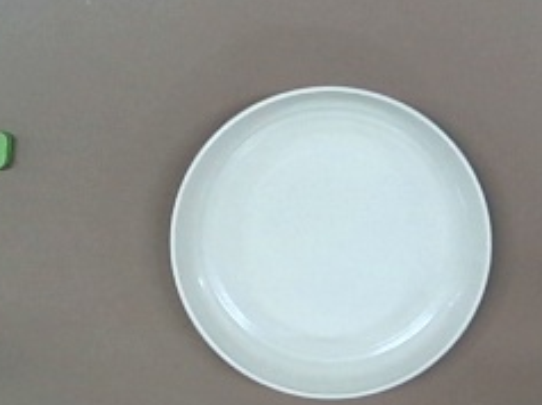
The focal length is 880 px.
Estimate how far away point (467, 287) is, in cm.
55.8
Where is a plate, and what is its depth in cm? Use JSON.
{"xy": [329, 230], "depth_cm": 56.4}
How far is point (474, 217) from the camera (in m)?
0.550
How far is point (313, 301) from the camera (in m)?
0.572
